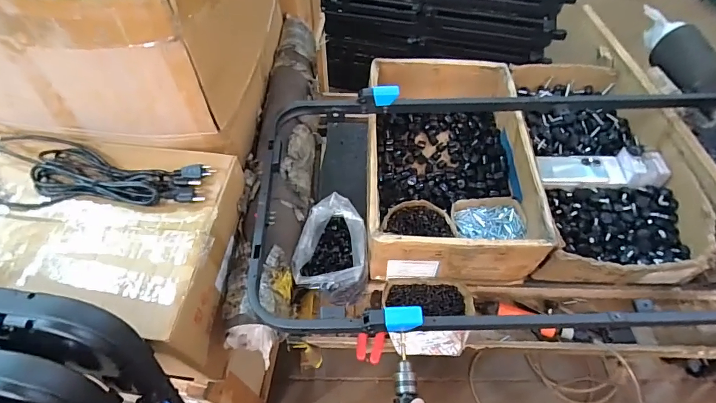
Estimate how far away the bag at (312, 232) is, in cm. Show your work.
Endpoints: (333, 192), (334, 304)
Real size ≈ 22.8 cm
Apparent size = sqrt((334 - 333)^2 + (304 - 192)^2) = 112 px
Focal length ≈ 410 px
Distance = focal length * real size / apparent size = 410 * 22.8 / 112 = 83.5 cm
